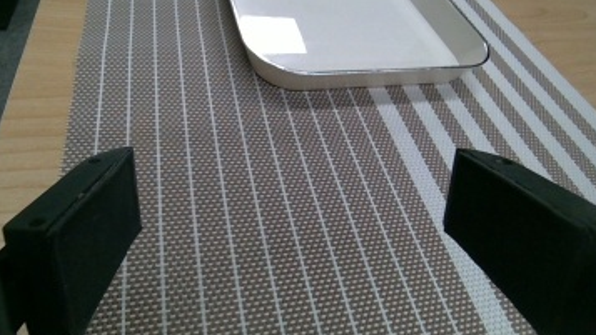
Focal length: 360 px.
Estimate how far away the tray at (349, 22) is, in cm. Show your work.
Actual span: about 14.6 cm
Edge pixels: (236, 17), (463, 17)
Span in pixels = 463 - 236 = 227 px
Depth = focal length * actual span / span in pixels = 360 * 14.6 / 227 = 23.2 cm
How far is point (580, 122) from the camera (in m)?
0.216
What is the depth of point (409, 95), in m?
0.205
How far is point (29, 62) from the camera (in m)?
0.175
